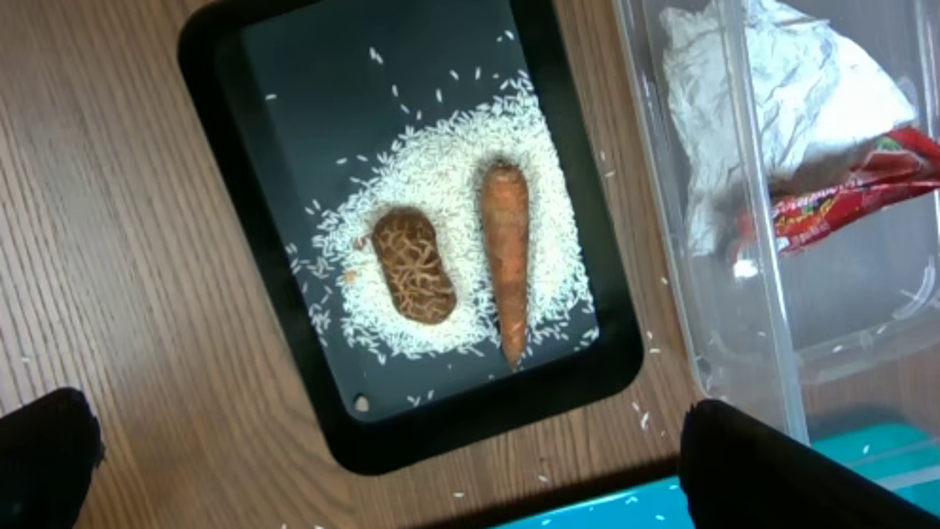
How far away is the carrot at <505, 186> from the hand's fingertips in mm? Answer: 251 millimeters.
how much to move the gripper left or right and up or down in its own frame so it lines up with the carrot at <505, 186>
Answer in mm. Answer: Right 62 millimeters, then down 65 millimeters.
